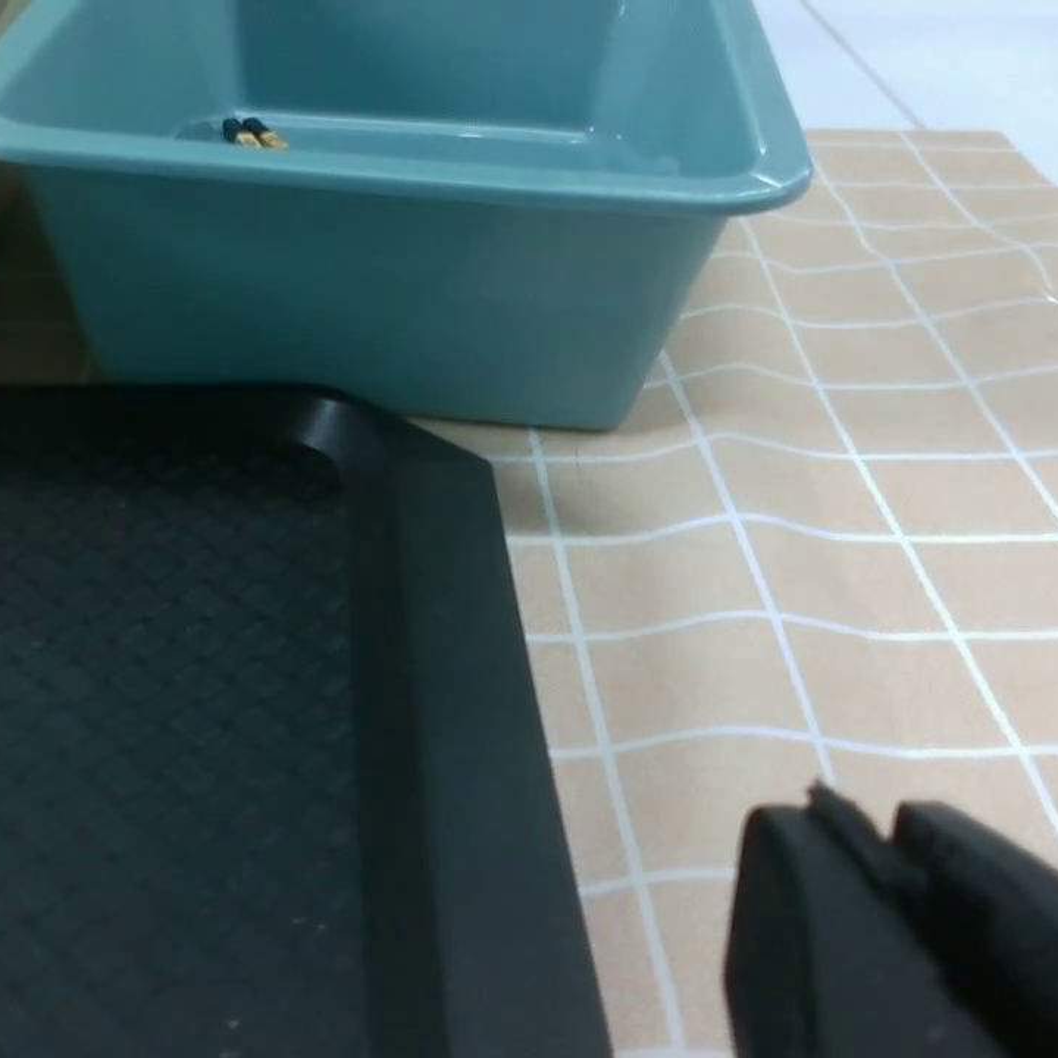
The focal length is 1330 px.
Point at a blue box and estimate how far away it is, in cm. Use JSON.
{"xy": [437, 262], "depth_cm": 37.0}
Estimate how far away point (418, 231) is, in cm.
36.1
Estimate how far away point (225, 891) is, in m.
0.281
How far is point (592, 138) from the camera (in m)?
0.598
